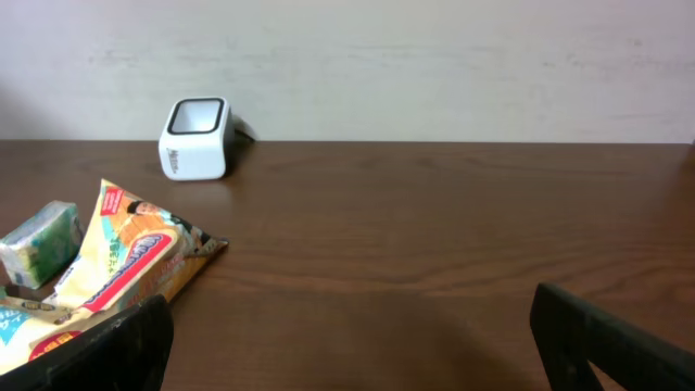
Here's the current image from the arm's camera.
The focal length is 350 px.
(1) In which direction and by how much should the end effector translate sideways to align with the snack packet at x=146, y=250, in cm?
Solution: left: 16.4cm
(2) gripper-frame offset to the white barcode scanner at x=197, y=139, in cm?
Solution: left: 19.8cm, down: 5.6cm, forward: 38.0cm
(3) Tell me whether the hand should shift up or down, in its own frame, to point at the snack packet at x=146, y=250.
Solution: down
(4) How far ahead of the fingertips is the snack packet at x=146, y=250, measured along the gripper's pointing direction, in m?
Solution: roughly 0.170m
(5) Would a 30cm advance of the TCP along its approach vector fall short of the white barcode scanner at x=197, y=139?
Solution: yes
